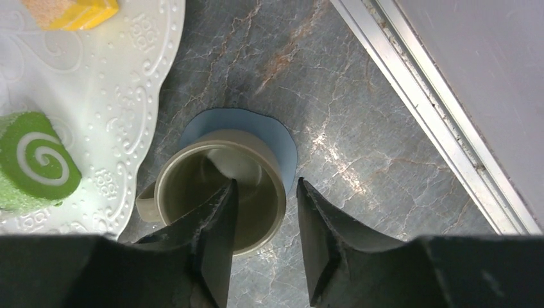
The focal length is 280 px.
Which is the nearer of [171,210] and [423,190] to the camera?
[171,210]

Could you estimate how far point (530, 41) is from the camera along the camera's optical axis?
0.430ft

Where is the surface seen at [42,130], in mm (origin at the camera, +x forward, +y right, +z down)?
(174, -144, -15)

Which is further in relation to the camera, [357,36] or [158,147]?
[158,147]

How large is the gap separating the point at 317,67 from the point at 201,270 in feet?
0.472

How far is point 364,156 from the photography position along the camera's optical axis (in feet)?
0.631

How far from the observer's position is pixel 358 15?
0.168 metres

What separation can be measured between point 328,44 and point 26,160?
19.1 centimetres

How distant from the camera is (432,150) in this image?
7.53 inches

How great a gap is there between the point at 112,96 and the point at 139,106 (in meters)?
0.022

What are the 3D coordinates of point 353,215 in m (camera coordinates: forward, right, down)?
(0.206, 0.061, 0.045)

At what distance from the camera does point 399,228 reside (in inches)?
8.23

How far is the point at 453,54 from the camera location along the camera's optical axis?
0.581 feet

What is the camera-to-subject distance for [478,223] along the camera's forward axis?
20.8 centimetres

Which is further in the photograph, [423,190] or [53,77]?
[423,190]

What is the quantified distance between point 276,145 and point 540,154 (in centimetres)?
17.5

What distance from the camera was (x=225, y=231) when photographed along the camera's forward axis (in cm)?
10.2

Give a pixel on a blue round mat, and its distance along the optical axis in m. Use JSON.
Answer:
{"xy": [276, 131], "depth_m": 0.186}

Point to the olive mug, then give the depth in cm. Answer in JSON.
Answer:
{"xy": [192, 192], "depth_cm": 16.5}
